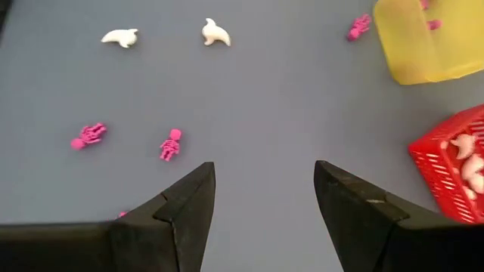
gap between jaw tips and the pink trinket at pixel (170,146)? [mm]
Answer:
166 millimetres
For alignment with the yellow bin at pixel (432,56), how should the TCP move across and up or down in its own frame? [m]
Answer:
right by 0.177 metres / up by 0.044 metres
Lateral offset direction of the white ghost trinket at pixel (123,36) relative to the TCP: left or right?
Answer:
left
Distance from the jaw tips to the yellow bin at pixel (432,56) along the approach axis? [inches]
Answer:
6.2 inches
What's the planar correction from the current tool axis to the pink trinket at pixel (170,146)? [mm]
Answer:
left by 83 millimetres / down by 43 millimetres
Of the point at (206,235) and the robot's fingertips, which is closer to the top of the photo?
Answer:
the robot's fingertips
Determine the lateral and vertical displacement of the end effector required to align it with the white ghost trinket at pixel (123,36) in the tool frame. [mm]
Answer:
left by 131 millimetres / up by 62 millimetres
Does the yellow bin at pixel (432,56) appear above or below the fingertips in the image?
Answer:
above
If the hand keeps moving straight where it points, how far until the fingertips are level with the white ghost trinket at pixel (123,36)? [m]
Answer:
0.173 metres
